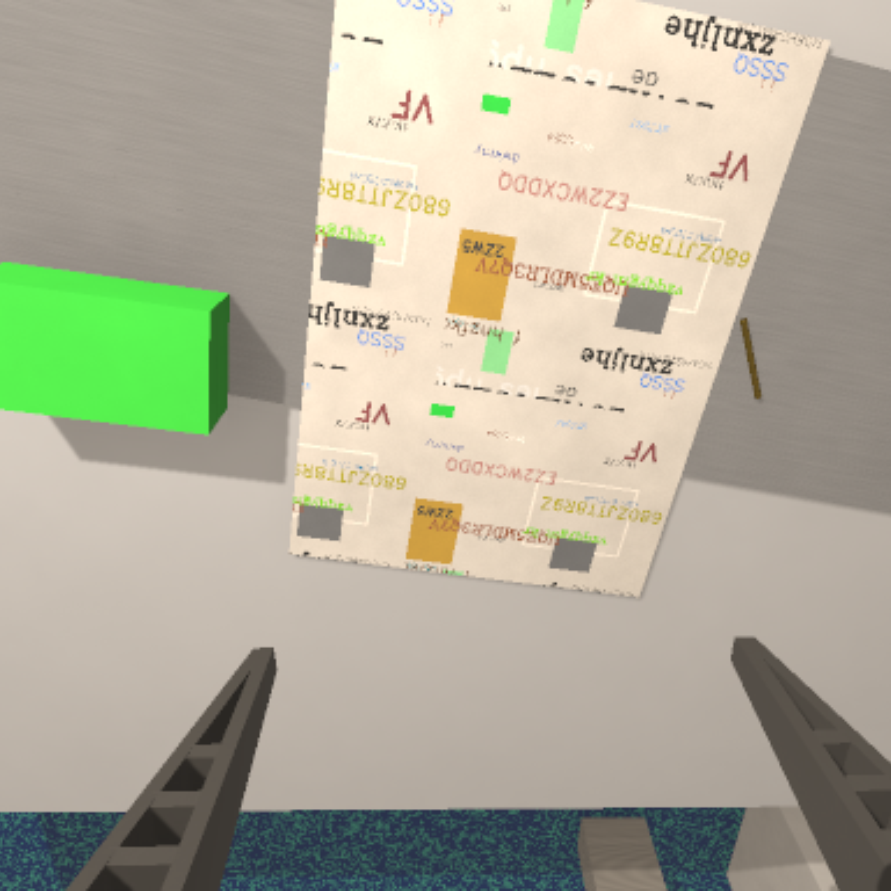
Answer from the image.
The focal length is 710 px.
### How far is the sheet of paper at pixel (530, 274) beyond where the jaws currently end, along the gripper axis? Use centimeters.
About 23cm

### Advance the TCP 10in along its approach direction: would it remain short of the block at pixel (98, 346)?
No

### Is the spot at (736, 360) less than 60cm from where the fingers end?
Yes

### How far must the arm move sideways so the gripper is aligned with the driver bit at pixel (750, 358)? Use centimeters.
14cm to the right

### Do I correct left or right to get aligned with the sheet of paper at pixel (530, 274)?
Right

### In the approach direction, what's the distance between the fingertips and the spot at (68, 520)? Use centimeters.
About 23cm

